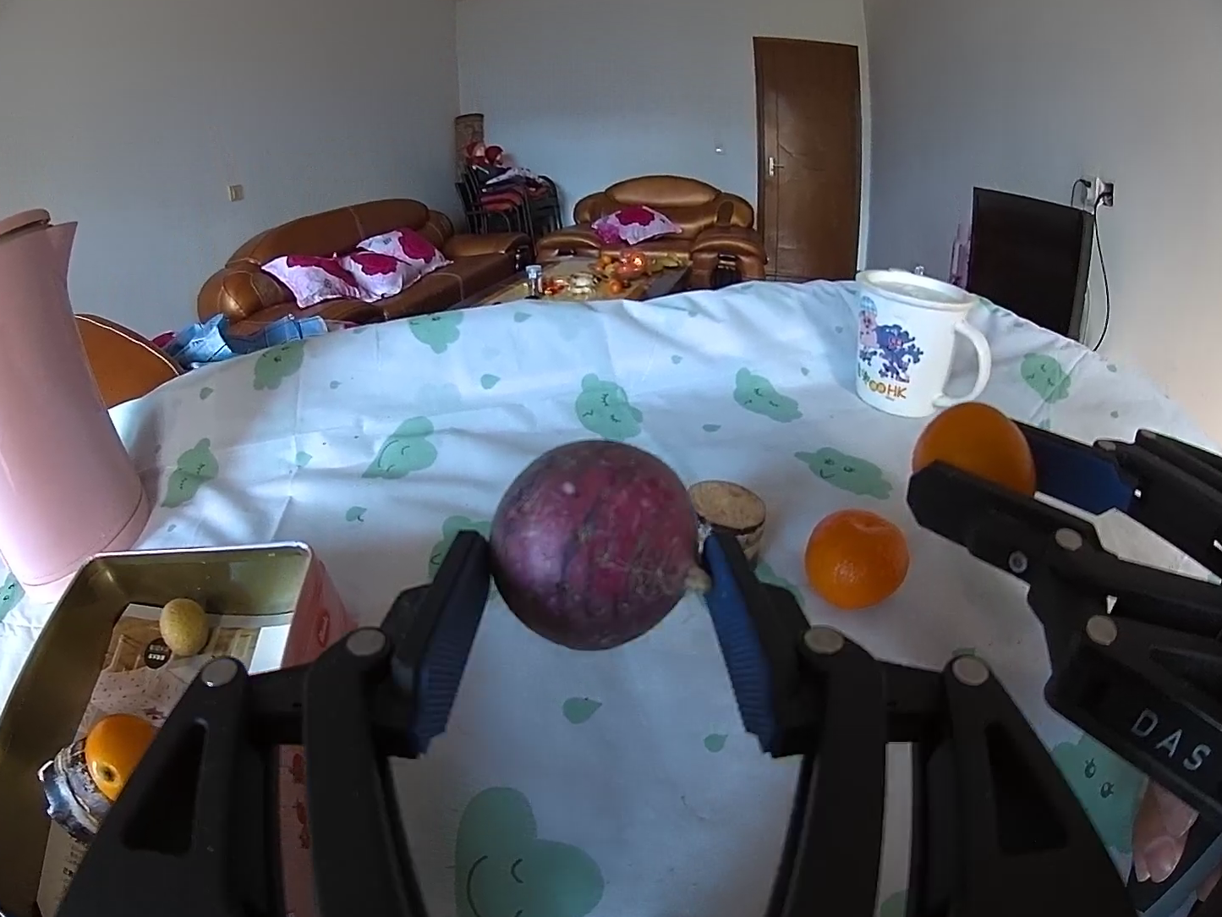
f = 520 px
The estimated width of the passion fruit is 4.8 centimetres.
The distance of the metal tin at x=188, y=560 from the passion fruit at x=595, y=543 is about 20.0 centimetres.
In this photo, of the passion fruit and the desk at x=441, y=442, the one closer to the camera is the passion fruit.
